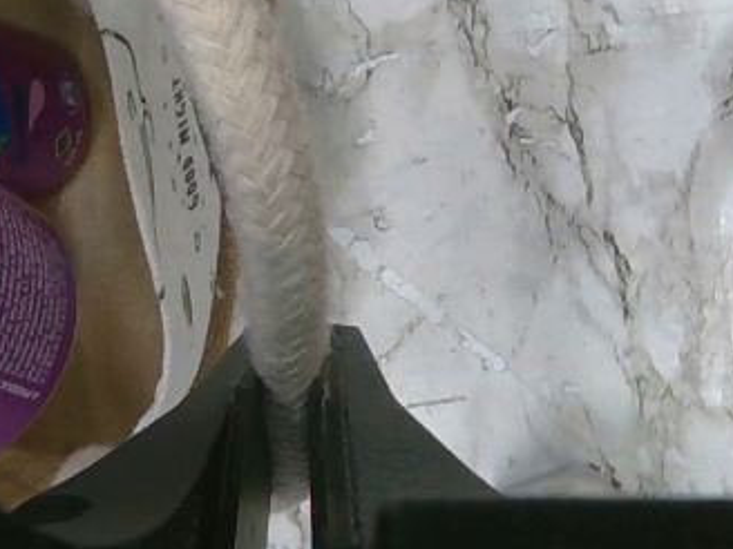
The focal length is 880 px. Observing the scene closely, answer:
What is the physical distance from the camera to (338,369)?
119 millimetres

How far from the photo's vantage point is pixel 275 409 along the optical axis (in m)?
0.12

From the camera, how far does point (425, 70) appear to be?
301 mm

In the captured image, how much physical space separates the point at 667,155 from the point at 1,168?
0.705ft

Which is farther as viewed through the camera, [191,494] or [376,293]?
[376,293]

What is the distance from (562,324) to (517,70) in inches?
3.45

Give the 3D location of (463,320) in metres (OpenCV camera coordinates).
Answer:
(0.033, 0.016, 0.305)

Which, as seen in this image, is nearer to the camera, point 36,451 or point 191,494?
point 191,494

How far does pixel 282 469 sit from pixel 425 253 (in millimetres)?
185

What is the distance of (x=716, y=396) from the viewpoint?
0.29 m

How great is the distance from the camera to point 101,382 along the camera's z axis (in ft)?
1.06

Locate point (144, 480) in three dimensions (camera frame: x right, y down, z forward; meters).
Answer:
(-0.021, 0.019, 0.083)

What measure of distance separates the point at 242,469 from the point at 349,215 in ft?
0.69

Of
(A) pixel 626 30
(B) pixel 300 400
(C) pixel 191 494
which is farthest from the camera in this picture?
(A) pixel 626 30

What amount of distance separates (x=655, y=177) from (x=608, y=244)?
27 mm

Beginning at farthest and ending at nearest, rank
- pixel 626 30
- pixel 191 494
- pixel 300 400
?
pixel 626 30, pixel 300 400, pixel 191 494

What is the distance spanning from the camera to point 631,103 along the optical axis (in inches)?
11.49

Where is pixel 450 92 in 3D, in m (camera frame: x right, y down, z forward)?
(0.029, -0.063, 0.300)

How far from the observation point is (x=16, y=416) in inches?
6.66

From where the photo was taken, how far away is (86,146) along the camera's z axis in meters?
0.32

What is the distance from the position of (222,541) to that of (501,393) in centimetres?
22.5

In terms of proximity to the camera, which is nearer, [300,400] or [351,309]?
[300,400]

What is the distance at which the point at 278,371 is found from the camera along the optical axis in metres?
0.11
